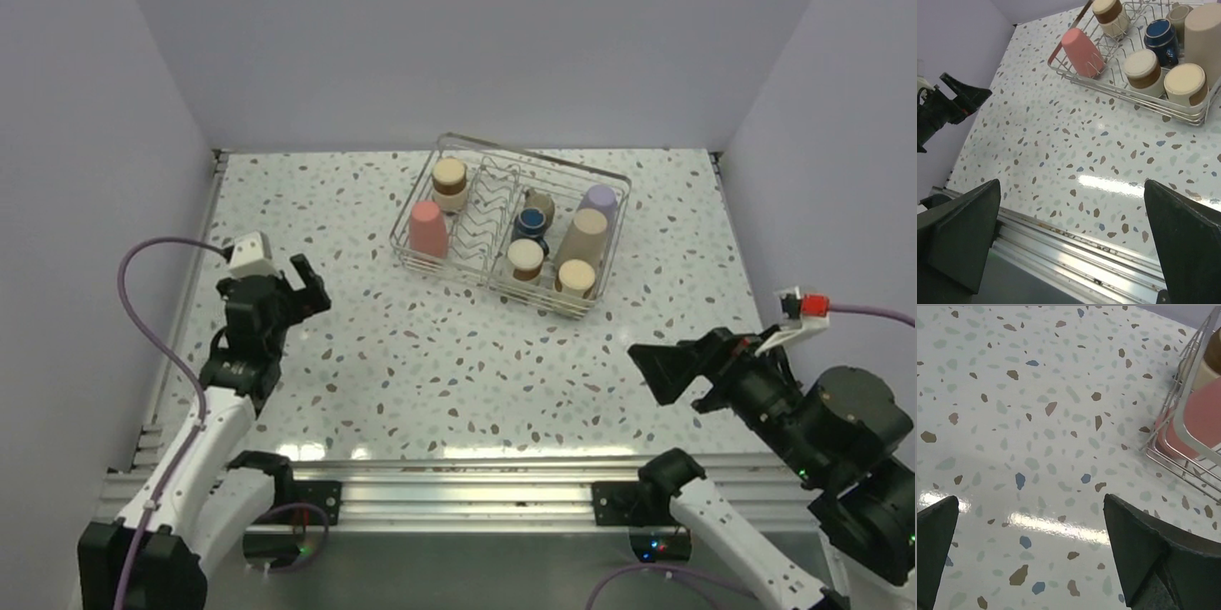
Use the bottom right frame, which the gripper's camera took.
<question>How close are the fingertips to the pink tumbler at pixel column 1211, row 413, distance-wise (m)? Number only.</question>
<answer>0.245</answer>
